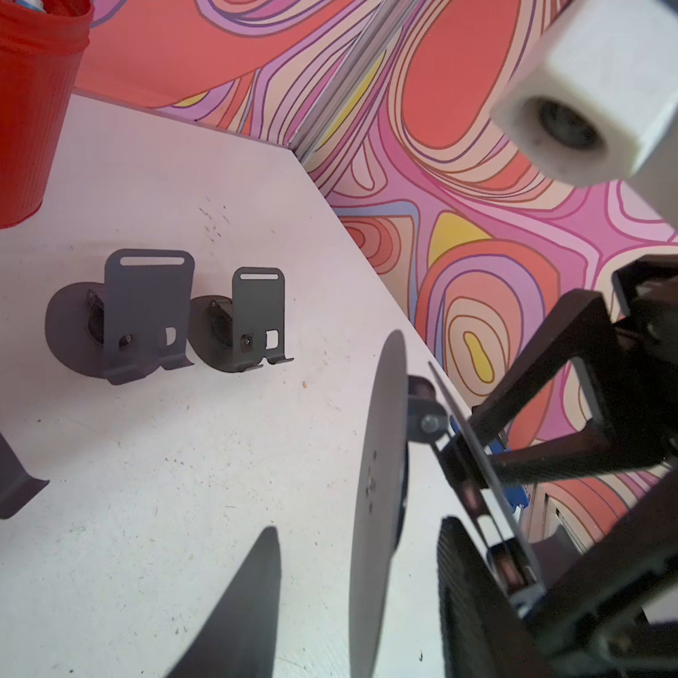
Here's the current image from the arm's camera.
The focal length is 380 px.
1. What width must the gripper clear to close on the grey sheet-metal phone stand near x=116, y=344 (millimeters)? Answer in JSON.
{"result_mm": 100}
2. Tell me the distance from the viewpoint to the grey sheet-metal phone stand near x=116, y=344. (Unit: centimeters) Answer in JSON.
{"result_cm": 25.2}
